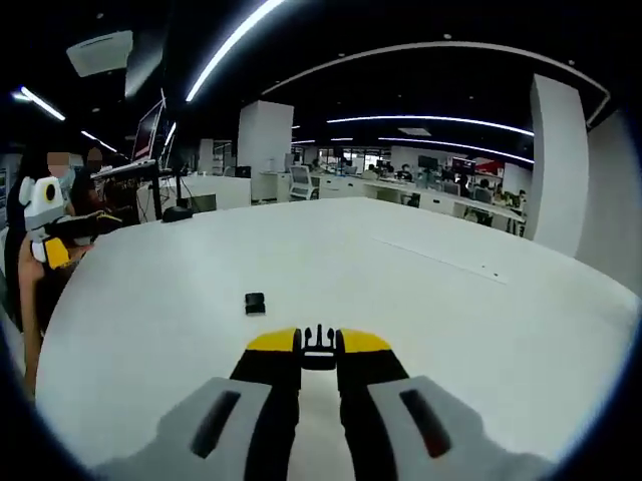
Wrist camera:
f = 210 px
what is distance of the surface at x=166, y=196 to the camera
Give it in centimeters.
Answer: 146.3 centimeters
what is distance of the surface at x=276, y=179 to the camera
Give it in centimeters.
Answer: 417.1 centimeters
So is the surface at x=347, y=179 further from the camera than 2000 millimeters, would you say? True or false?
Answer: True
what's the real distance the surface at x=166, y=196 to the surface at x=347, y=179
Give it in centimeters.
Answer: 231.6 centimeters
